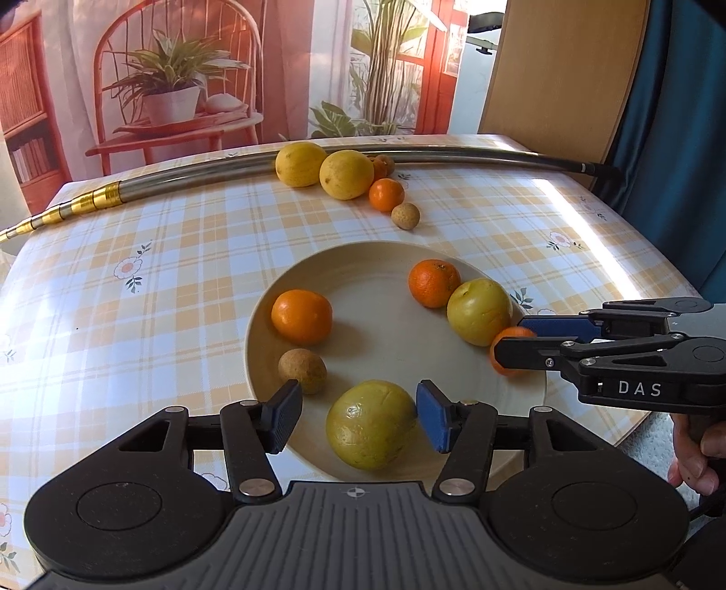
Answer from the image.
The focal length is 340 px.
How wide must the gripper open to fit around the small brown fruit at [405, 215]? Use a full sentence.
Measured across, the small brown fruit at [405, 215] comes to 27 millimetres.

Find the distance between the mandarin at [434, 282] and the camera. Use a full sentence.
The mandarin at [434, 282] sits 242 millimetres from the camera.

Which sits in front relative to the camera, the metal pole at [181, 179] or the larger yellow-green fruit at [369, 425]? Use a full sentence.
Looking at the metal pole at [181, 179] and the larger yellow-green fruit at [369, 425], the camera sits closer to the larger yellow-green fruit.

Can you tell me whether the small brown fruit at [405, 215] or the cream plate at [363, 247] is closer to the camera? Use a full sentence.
Of the small brown fruit at [405, 215] and the cream plate at [363, 247], the lower depth value goes to the cream plate.

